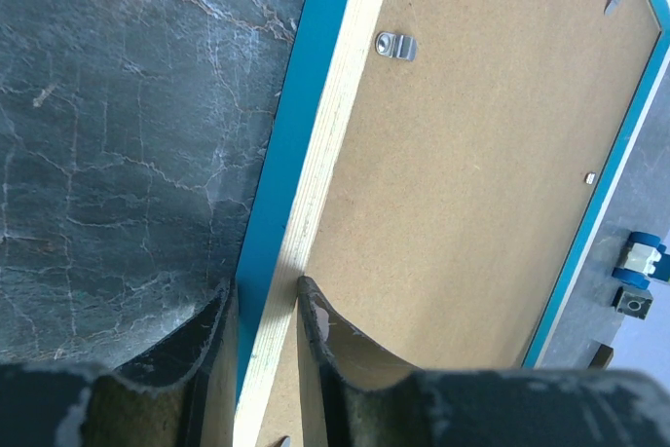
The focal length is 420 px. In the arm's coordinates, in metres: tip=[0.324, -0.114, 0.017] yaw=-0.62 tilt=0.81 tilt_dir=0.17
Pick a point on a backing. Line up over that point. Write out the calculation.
Backing: at (438, 156)
Where the gripper would land: (268, 287)
Gap right in the picture ≈ 0.099 m
Gap up in the picture ≈ 0.036 m
Picture right, in the arm's axes = (cos(yaw), sin(yaw)) = (cos(-0.62), sin(-0.62)) = (0.814, -0.581)
Picture up, in the arm's axes = (-sin(yaw), cos(yaw)) = (0.581, 0.814)
Move = gap right · picture right + gap up · picture up = 0.099 · (0.814, -0.581) + 0.036 · (0.581, 0.814) = (0.102, -0.028) m
Target = tip + move = (0.324, -0.114) + (0.102, -0.028) = (0.426, -0.142) m
Length of the move = √(0.102² + (-0.028)²) = 0.106 m
Lined up before the move (within 0.02 m)? 0.106 ≥ 0.02, so no
